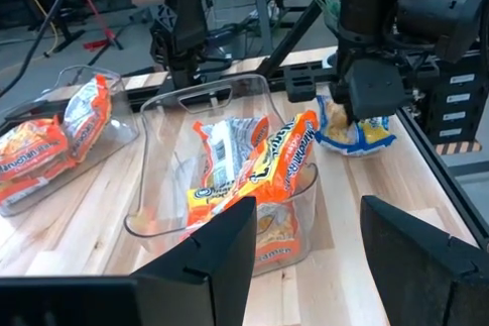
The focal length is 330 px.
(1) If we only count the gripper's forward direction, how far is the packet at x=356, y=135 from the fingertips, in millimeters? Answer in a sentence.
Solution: Along the tool axis, the packet at x=356, y=135 sits beyond the tool tip by 325 millimeters.
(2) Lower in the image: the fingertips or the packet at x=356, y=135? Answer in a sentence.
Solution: In the image, the fingertips appear lower than the packet at x=356, y=135.
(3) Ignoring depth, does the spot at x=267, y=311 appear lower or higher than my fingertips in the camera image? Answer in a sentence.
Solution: The spot at x=267, y=311 is lower in the camera image.
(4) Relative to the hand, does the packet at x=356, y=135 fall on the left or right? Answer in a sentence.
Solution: Aligning the TCP with the packet at x=356, y=135 requires a shift to the right.
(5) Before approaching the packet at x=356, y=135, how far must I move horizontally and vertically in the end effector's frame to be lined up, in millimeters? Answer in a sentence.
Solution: To line the gripper up with the packet at x=356, y=135 in its own frame, it should move 94 millimeters to the right and 71 millimeters down.
